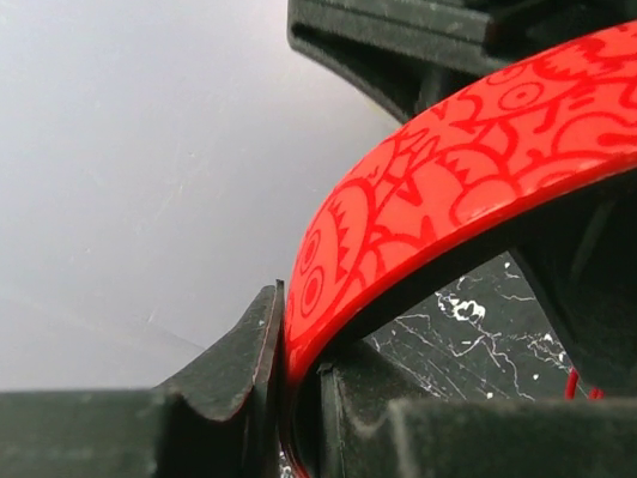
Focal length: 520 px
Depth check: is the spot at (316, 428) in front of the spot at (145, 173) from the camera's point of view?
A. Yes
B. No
A.
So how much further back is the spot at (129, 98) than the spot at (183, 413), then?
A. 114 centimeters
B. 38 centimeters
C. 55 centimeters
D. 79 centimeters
C.
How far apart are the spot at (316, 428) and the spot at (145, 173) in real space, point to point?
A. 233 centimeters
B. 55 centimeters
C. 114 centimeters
B.
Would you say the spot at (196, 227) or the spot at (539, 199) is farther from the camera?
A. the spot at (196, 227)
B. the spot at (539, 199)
A.
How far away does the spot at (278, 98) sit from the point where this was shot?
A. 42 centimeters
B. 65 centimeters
B.
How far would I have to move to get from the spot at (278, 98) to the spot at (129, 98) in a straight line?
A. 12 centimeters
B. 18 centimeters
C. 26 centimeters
B.
